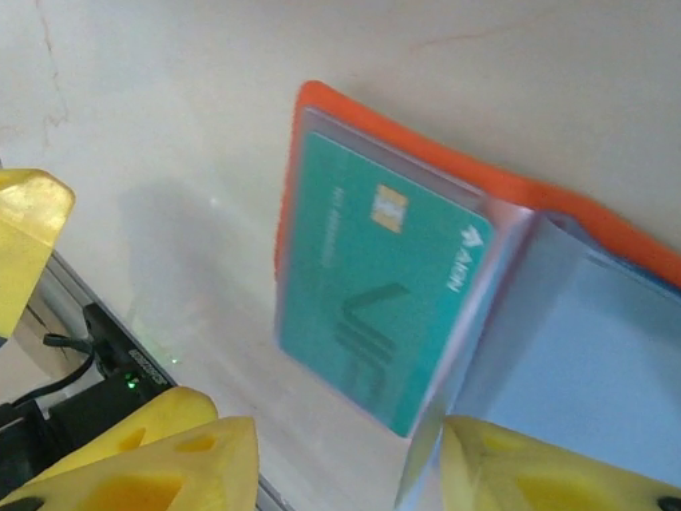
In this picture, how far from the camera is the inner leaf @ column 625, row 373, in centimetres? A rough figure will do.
About 11 cm from the camera.
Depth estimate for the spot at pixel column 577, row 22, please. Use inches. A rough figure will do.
Approximately 4 in.
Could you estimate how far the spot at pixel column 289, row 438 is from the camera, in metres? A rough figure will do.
Maybe 0.26 m.
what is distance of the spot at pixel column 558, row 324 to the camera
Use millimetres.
The spot at pixel column 558, row 324 sits about 115 mm away.
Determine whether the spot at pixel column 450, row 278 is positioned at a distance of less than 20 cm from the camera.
yes
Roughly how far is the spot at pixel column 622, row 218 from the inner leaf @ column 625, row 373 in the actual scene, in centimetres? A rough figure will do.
About 3 cm, straight-line.
